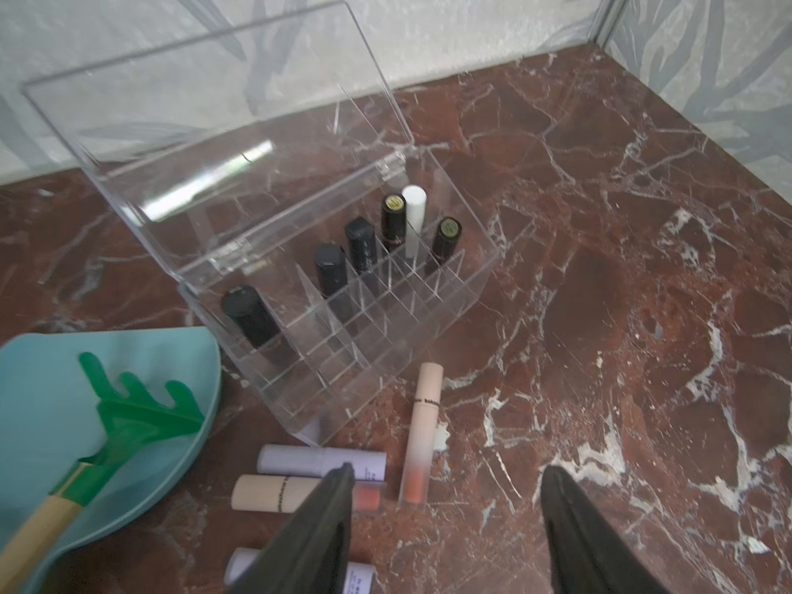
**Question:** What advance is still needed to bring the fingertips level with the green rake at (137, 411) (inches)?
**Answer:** 3.8 in

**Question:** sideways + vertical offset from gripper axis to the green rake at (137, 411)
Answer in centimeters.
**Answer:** left by 19.8 cm and down by 7.1 cm

